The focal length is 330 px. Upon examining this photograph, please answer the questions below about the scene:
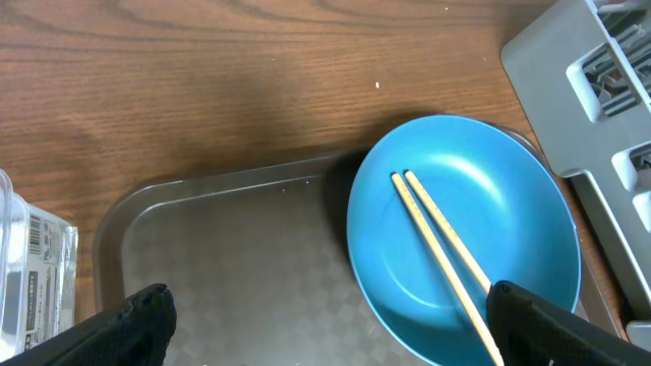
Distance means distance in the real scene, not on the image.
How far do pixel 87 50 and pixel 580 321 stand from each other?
1.228 ft

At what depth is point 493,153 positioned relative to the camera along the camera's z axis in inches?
11.89

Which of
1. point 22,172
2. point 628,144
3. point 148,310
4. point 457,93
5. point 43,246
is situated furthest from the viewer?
point 457,93

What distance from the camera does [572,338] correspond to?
6.6cm

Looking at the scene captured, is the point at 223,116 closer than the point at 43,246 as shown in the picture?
No

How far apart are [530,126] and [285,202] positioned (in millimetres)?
292

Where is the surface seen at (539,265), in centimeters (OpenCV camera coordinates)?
(18.7, 7.3, 28.9)

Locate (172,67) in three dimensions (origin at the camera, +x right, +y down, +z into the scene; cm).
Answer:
(-14.2, -10.6, 30.0)

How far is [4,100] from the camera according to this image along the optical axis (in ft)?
0.86

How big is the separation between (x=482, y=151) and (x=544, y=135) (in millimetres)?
109

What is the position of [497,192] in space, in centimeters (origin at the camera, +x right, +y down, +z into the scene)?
(16.3, 0.9, 31.5)

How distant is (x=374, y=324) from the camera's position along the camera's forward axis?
266mm

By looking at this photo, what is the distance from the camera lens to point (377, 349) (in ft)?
0.85

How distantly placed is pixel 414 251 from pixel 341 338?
0.10 metres

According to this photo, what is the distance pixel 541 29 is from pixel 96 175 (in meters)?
0.44

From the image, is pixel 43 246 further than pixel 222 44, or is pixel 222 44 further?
pixel 222 44

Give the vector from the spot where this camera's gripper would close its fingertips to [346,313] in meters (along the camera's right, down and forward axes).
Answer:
(0.016, 0.071, 0.168)

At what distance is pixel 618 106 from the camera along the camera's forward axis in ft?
0.97

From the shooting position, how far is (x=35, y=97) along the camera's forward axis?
266 millimetres

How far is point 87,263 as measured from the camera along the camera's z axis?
0.773ft

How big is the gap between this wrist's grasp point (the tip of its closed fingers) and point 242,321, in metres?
0.18

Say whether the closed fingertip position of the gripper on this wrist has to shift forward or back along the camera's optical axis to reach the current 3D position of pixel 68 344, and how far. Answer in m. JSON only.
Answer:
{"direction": "back", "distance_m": 0.033}

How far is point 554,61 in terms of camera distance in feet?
1.09

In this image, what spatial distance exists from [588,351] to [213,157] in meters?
0.27

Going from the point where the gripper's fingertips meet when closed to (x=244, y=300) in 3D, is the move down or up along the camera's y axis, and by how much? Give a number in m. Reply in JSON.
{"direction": "down", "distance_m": 0.055}

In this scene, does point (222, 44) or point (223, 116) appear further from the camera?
point (222, 44)

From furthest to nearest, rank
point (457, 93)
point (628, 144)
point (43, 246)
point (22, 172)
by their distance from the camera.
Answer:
point (457, 93), point (628, 144), point (22, 172), point (43, 246)
